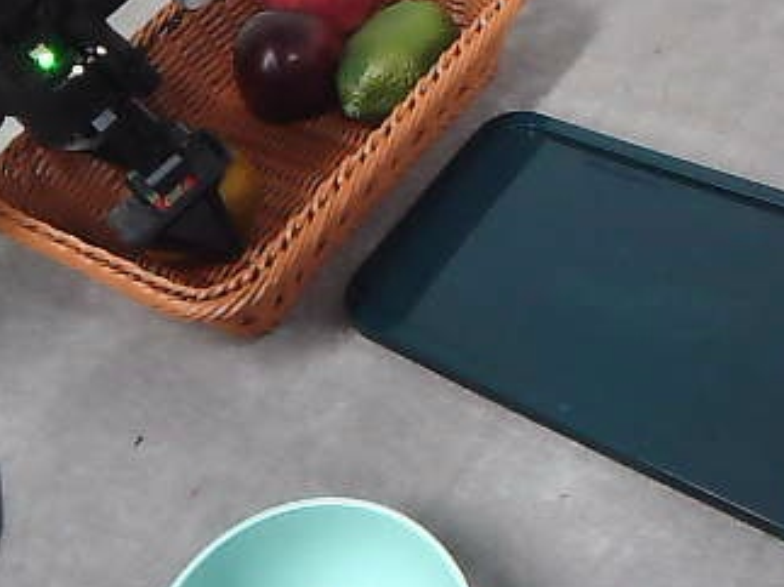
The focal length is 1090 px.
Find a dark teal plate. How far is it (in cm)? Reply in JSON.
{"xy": [685, 314], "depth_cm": 49.1}
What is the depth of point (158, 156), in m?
0.501
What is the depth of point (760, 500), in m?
0.427
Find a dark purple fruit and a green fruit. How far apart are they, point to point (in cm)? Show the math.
Dark purple fruit: at (290, 59), depth ≈ 58.1 cm
Green fruit: at (396, 54), depth ≈ 57.0 cm
Gap in the image plane ≈ 5.7 cm
Depth gap = 58.1 - 57.0 = 1.1 cm
Total distance = √(gap in the image plane² + depth gap²) = √(5.7² + 1.1²) = 5.8 cm
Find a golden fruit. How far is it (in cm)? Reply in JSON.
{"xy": [239, 187], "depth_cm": 54.8}
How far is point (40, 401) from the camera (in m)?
0.536
